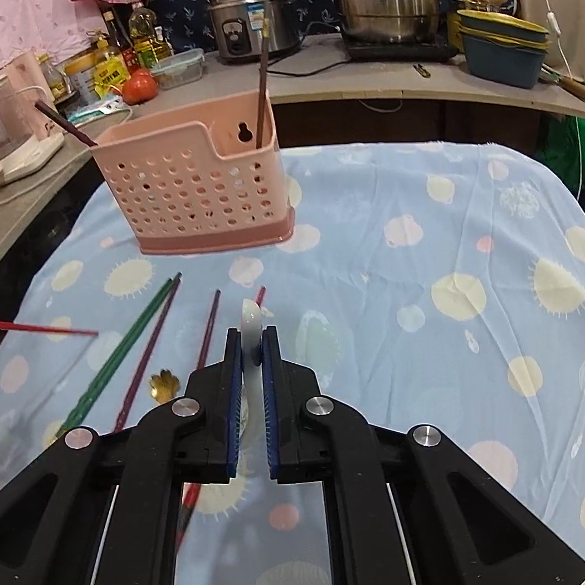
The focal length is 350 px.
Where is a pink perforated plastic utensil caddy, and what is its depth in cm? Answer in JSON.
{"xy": [187, 172], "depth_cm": 31.2}
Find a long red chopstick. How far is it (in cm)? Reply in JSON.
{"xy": [150, 346], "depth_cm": 29.8}
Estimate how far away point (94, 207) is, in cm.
51.1
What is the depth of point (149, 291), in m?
0.352
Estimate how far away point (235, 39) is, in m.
0.794
